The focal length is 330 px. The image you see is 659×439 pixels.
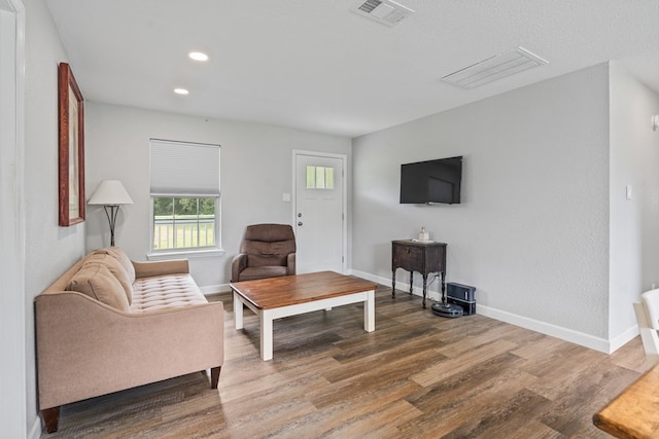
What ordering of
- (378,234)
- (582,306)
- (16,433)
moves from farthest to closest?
(378,234)
(582,306)
(16,433)

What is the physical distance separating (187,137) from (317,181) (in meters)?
2.03

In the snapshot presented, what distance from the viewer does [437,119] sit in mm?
4121

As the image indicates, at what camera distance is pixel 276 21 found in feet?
6.98

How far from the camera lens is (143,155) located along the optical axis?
13.1ft

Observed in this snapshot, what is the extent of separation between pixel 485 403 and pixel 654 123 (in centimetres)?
320

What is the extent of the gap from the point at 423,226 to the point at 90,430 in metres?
3.73

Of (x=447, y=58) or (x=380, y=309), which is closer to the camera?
(x=447, y=58)

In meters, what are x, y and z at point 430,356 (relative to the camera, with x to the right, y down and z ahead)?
(0.80, 1.08, 2.58)

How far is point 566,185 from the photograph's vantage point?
2.90 m

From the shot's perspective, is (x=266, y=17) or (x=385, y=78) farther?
(x=385, y=78)

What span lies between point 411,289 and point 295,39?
3.28m

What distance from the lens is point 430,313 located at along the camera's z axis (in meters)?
3.62

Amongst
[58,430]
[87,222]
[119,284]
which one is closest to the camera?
[58,430]

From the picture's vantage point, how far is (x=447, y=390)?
211 cm

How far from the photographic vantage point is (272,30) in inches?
88.1

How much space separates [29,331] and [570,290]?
3.80m

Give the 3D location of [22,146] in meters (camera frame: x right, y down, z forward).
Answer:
(-1.38, -0.33, 1.46)

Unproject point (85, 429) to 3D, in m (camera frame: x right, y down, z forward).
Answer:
(-1.30, 1.12, 1.74)

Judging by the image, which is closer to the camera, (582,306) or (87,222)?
(582,306)

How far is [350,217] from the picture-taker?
18.7ft

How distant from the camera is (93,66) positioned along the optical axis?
2.81 m

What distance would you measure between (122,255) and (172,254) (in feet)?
3.60
